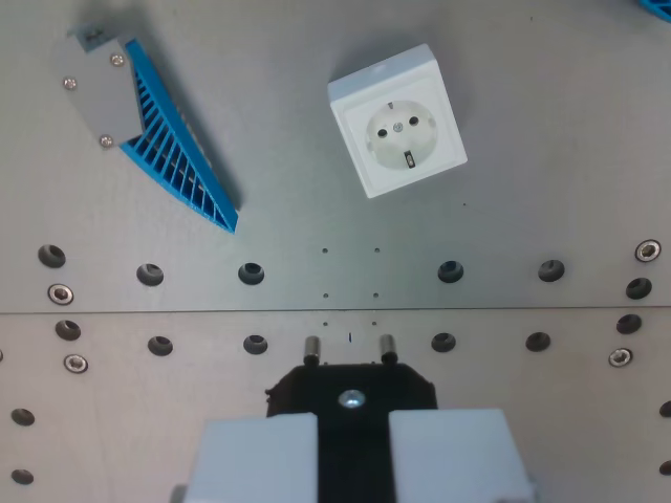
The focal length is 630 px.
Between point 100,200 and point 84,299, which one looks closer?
point 100,200

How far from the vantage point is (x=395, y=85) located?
0.34 metres

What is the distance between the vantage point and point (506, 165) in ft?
1.35

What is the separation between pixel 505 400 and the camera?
19.78 inches

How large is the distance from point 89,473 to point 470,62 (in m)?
0.44

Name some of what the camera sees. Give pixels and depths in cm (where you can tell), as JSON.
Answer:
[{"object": "black plug", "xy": [351, 390]}, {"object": "white socket", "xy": [397, 135], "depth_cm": 36.7}]

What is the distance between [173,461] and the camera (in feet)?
1.74

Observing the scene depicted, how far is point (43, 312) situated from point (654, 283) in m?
0.44

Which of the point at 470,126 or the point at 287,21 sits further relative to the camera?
the point at 470,126

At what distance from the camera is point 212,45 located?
37.4 centimetres

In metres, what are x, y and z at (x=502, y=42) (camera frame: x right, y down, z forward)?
(0.096, -0.127, 0.377)

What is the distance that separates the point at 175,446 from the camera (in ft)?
1.71

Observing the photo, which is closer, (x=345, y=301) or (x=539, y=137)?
(x=539, y=137)

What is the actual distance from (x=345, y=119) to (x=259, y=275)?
14.5 centimetres

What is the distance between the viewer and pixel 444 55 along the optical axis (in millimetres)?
379

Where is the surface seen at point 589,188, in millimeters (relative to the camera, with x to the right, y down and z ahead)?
(165, -45, 419)

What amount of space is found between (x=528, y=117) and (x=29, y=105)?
12.06 inches

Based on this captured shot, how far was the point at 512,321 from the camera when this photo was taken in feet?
1.53
